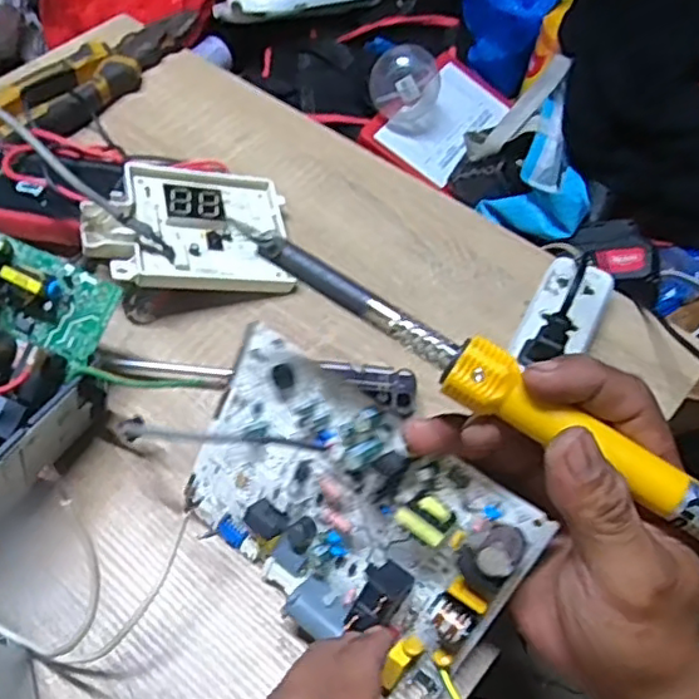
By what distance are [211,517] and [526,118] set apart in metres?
0.68

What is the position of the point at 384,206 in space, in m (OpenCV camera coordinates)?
(0.026, -0.106, 0.536)

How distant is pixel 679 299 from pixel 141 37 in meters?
0.65

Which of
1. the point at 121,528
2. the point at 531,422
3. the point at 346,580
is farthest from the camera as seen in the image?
the point at 121,528

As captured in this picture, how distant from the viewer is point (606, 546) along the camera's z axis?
0.798ft

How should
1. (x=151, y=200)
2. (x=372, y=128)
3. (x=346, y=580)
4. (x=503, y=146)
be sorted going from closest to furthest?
(x=346, y=580)
(x=151, y=200)
(x=503, y=146)
(x=372, y=128)

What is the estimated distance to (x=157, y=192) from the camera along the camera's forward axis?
476mm

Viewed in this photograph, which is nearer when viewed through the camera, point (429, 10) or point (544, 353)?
point (544, 353)

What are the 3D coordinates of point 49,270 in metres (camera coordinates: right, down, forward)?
(-0.171, -0.044, 0.396)

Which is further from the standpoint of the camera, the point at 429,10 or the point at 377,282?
the point at 429,10

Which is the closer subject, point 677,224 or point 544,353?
point 544,353

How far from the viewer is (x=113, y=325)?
462mm

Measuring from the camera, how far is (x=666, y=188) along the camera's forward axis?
889mm

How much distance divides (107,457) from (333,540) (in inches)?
6.08

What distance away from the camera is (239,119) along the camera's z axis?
59.8 cm

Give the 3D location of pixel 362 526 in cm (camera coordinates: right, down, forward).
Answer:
(0.6, 8.7, 33.5)

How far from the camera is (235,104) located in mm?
608

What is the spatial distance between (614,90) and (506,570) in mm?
768

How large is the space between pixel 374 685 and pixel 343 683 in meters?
0.01

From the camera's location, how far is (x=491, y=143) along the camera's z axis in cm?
89.5

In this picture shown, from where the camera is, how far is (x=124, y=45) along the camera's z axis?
612 millimetres

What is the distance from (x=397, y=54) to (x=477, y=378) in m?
0.81

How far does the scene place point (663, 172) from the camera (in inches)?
34.84
